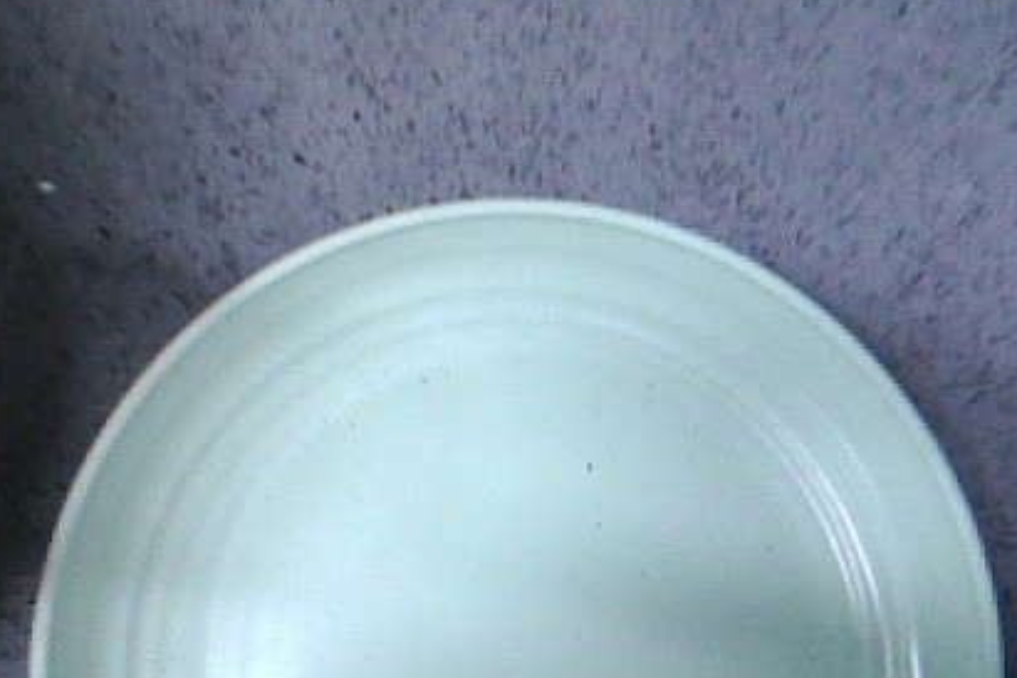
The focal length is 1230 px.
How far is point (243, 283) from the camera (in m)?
0.265
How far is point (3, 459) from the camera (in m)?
0.287
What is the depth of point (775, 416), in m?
0.268
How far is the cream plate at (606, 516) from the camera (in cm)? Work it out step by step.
Real span ≈ 19.0 cm
Edges: (43, 586), (949, 474)
Span in pixels = √((949 − 43)² + (586 − 474)²) = 913 px
Distance from the camera = focal length × real span ÷ span in pixels = 1230 × 19.0 ÷ 913 = 25.6 cm
